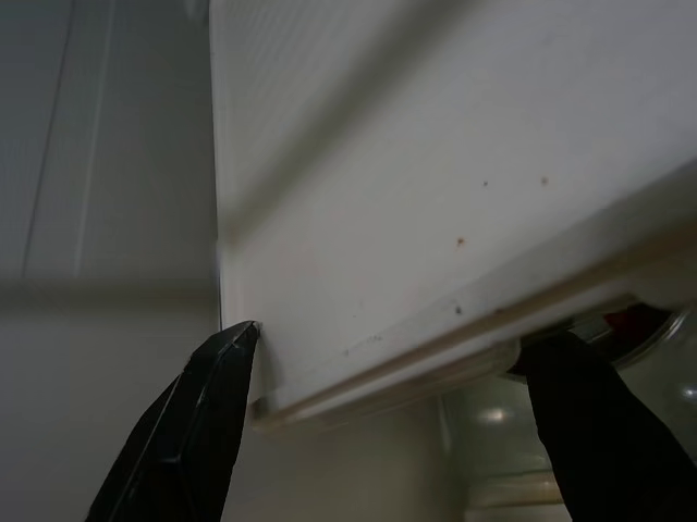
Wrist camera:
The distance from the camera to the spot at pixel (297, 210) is 13 cm.
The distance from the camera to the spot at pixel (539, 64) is 8 cm.
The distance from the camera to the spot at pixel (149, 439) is 7 cm.
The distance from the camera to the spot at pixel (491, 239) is 7 cm.
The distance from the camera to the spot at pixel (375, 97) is 11 cm.
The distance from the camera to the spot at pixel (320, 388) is 9 cm.
